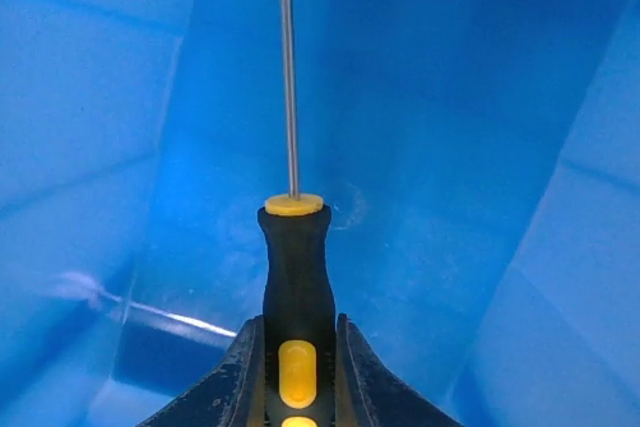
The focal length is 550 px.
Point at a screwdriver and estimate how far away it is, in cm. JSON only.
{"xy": [293, 216], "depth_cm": 13.0}
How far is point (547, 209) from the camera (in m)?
0.180
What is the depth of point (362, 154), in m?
0.182
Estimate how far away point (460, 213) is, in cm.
18.6
